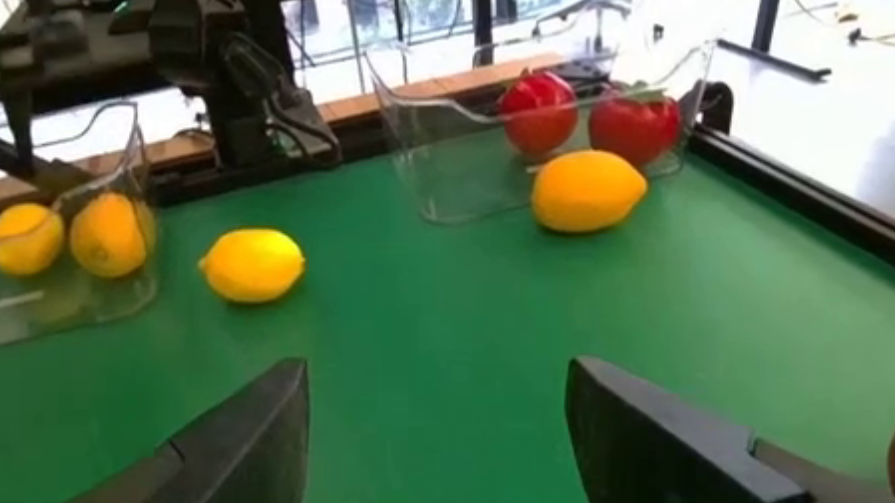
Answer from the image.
Q1. Taking the lemon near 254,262 as the reference point, is the small bright red tomato-like fruit near 539,110 to the right or to the left in the picture?
A1. right

Q2. From this view, does the lemon appear narrower than 2.6 cm?
A2. No

Q3. To reach the small bright red tomato-like fruit near 539,110 in this image, which way should the lemon go vertically?
A3. up

